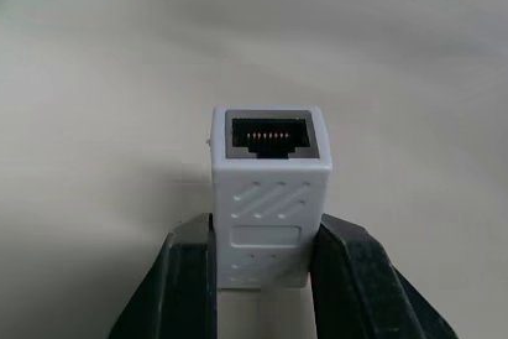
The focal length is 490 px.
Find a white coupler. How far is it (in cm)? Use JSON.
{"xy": [271, 184], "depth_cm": 8.2}
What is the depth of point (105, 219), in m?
0.107
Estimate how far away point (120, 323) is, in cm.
6.6
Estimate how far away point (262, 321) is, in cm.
9.6
